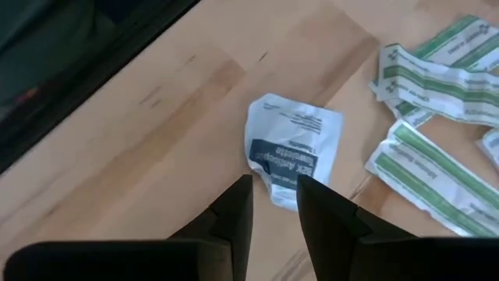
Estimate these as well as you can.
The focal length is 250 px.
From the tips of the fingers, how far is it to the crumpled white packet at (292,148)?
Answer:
26 millimeters
